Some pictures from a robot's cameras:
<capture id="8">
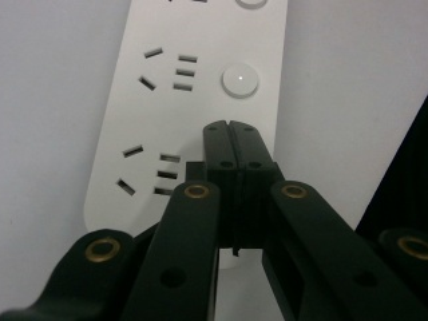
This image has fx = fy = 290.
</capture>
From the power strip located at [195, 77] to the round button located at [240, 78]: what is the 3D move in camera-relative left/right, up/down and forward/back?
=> 0.018 m to the right, 0.001 m down and 0.001 m back
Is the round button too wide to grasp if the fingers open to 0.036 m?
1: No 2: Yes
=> 1
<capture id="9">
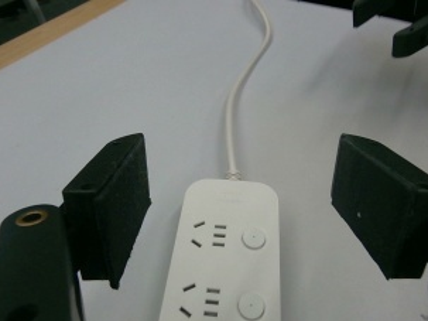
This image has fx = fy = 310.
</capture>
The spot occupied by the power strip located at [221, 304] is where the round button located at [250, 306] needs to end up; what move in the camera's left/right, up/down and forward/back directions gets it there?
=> 0.017 m to the left, 0.000 m up and 0.002 m forward
